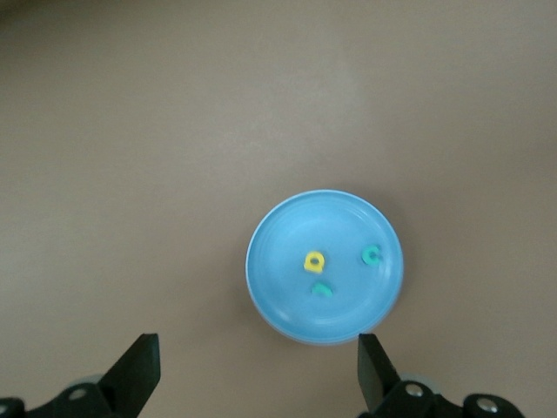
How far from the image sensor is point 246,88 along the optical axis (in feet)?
1.408

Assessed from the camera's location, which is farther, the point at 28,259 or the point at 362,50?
the point at 28,259

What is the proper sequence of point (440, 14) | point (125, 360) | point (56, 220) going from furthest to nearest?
point (56, 220), point (440, 14), point (125, 360)

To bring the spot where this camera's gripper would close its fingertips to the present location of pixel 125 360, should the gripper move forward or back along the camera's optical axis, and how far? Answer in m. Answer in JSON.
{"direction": "back", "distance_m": 0.041}

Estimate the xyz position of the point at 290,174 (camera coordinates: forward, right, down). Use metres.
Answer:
(0.439, 0.012, -0.050)

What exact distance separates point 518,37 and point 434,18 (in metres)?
0.108

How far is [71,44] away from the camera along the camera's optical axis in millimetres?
426

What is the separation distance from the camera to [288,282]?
17.50 inches

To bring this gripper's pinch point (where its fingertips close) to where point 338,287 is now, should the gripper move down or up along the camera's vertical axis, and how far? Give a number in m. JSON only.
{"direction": "down", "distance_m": 0.036}

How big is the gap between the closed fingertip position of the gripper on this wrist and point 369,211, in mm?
294

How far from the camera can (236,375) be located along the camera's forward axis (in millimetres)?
465

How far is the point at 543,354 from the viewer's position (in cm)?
45.8

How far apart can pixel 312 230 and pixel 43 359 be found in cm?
41.3

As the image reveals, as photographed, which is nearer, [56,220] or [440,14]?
[440,14]

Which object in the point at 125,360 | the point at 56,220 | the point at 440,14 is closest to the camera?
the point at 125,360

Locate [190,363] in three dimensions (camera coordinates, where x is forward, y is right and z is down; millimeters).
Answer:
(464, -126, 208)

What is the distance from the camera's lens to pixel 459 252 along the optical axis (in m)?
0.447

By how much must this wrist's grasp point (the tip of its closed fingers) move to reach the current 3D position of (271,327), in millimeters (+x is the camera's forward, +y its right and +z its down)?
(294, -3, 94)

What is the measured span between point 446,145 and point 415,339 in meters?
0.262

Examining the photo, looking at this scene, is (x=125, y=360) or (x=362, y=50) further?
(x=362, y=50)

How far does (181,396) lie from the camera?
1.537 ft

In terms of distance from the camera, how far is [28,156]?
1.442 feet

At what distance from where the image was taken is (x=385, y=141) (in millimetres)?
434

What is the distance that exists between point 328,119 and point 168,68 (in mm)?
215

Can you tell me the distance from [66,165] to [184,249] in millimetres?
191

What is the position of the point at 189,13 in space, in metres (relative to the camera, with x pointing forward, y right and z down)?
(0.421, -0.116, -0.251)

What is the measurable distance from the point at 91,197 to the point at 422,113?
0.445 m
